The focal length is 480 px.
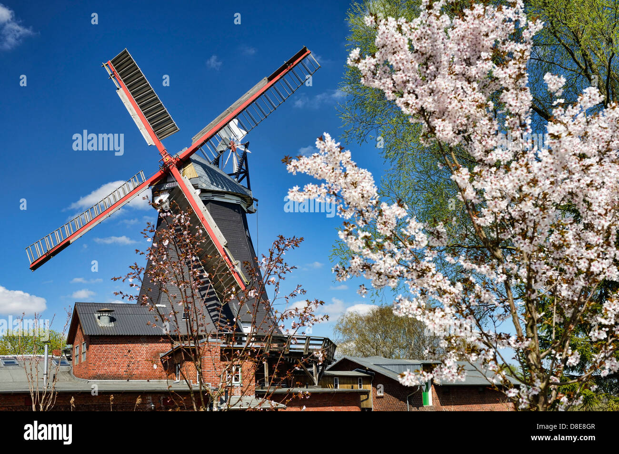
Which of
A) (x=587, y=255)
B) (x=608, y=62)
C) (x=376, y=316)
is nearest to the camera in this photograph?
(x=587, y=255)

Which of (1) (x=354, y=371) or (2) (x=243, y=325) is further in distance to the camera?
(1) (x=354, y=371)

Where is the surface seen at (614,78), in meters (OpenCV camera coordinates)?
(8.27, -4.03, 13.02)

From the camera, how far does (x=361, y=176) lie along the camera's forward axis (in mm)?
5703

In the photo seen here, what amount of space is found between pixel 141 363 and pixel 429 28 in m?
20.0

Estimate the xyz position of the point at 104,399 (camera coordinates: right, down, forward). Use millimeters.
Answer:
(-7569, 6376, 17656)

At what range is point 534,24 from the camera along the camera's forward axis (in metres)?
6.53

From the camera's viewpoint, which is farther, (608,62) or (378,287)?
(608,62)

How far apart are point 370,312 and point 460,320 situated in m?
47.0

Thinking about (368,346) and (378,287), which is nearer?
(378,287)

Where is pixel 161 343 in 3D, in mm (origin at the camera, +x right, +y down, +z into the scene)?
(-6791, 5369, 22016)

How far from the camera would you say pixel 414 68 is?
617 cm

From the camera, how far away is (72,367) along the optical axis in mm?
23594

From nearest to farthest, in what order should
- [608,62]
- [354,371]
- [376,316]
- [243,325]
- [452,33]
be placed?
[452,33], [608,62], [243,325], [354,371], [376,316]

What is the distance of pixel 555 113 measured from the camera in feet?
18.3

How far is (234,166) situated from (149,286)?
8.49 metres

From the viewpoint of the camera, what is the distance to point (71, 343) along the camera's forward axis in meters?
26.1

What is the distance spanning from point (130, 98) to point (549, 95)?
20144 millimetres

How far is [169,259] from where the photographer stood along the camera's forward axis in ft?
27.8

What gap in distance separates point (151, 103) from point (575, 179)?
23284 millimetres

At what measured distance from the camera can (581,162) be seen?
17.8 feet

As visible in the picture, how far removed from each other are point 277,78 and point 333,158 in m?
21.3

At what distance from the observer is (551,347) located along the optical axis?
5.49 m
